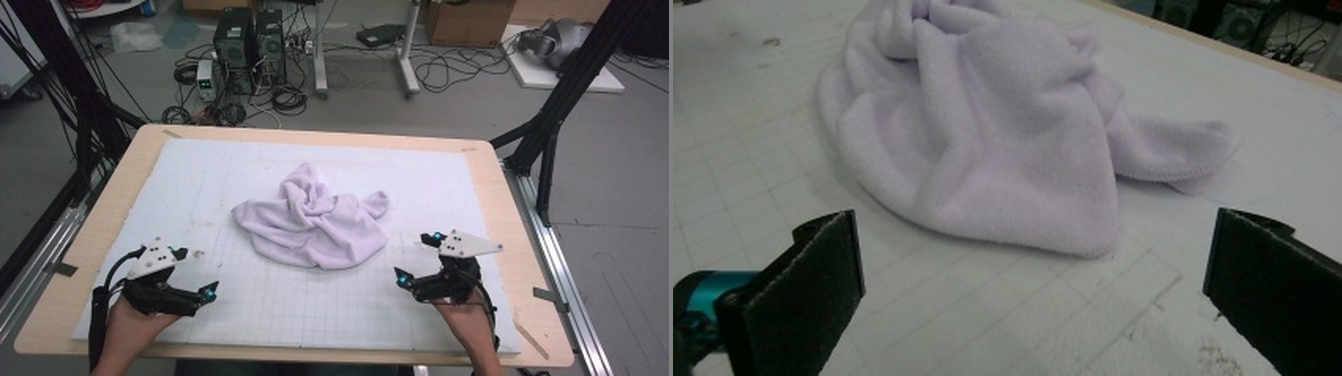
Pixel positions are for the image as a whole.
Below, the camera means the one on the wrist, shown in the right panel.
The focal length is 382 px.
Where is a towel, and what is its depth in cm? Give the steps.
Pixel: (1007, 132)
Endpoints: (992, 242), (1054, 26)
Span in pixels = sqrt((1054 - 992)^2 + (242 - 26)^2) = 225 px
Actual span ≈ 12.7 cm
Distance = focal length * actual span / span in pixels = 382 * 12.7 / 225 = 21.6 cm
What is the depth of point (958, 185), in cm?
20.4
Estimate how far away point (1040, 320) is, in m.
0.173
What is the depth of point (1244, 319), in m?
0.083
